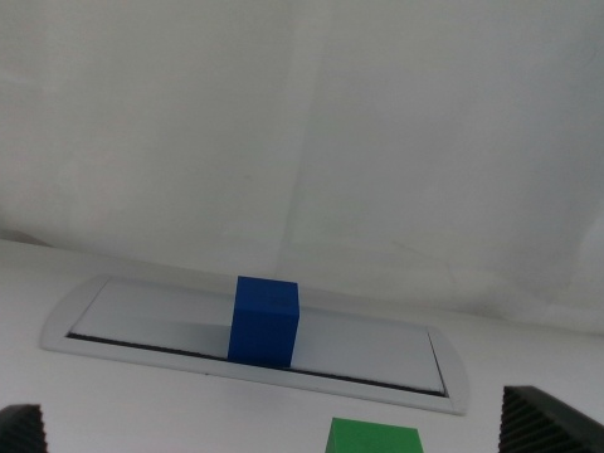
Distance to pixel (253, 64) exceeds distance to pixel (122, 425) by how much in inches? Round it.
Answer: 5
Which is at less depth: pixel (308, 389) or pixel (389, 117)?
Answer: pixel (308, 389)
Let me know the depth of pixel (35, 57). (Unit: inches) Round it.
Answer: 19
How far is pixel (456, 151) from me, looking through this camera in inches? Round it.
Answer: 20
